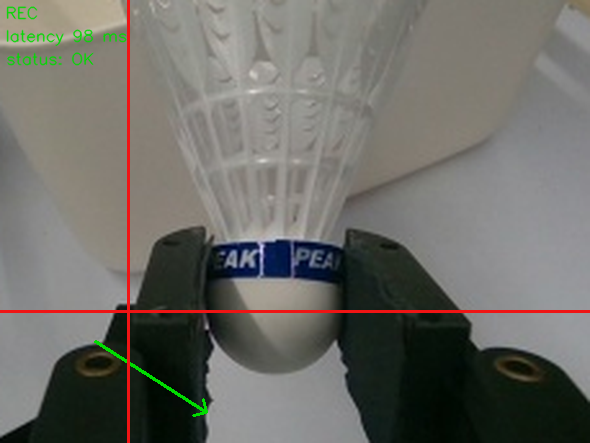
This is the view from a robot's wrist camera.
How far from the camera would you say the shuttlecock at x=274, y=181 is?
82 millimeters

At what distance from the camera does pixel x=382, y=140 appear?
265 millimeters

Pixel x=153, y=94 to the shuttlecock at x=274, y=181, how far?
110 millimeters

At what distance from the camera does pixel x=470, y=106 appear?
281 millimeters

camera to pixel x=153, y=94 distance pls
177 millimeters

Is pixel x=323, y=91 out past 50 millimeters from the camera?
Yes

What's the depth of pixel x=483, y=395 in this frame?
65 millimeters

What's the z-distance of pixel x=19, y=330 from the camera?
256 millimeters

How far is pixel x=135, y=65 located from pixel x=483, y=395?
139 millimeters

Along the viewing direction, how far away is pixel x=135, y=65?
165 millimeters

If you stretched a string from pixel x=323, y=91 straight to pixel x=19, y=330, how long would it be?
233 millimeters

